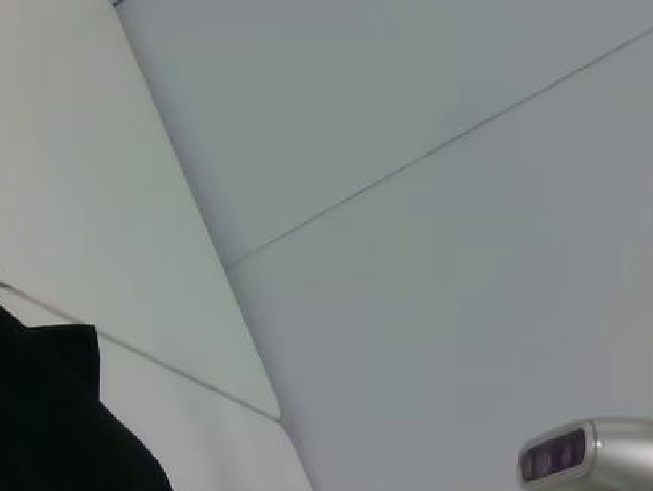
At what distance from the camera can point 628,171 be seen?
3.046 ft

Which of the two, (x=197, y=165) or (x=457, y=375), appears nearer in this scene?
(x=457, y=375)

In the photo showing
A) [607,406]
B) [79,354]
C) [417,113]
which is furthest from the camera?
[417,113]

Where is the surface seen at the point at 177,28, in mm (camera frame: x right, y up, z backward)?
(-174, 255, -1133)

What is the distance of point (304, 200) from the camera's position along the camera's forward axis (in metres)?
1.020

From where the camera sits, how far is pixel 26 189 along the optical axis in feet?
2.031

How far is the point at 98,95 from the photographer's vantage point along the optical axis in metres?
0.899

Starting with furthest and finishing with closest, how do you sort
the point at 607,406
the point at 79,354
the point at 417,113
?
1. the point at 417,113
2. the point at 607,406
3. the point at 79,354

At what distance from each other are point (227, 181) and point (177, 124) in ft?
0.325

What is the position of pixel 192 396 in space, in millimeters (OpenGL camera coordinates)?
(-101, -114, -733)

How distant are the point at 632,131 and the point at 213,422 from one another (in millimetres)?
480

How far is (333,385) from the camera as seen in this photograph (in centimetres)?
95.4

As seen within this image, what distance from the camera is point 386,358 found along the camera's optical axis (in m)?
0.945

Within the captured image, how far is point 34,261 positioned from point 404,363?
17.72 inches

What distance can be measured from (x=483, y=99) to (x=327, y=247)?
21.4cm

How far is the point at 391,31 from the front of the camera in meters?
1.044

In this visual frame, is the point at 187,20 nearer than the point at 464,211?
No

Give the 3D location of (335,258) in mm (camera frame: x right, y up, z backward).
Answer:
(9, -13, -992)

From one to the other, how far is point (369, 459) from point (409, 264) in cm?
19.0

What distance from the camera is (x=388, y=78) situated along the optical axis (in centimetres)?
103.0

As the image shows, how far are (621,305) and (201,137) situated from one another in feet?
1.544

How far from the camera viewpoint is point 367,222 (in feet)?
3.256

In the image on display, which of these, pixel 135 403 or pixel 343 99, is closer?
pixel 135 403
